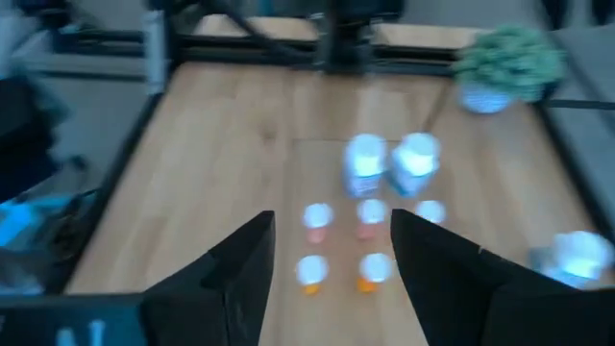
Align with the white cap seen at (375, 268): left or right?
right
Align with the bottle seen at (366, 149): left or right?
right
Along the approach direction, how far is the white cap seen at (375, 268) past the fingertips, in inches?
approx. 6.2 in
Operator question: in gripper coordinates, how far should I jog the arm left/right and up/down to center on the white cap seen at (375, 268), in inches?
right 2.2 in, down 5.6 in
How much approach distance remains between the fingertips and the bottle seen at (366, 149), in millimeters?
approx. 260 mm
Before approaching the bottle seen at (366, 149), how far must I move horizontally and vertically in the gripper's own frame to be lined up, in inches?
right 2.4 in, down 2.0 in
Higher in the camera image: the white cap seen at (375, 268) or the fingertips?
the fingertips
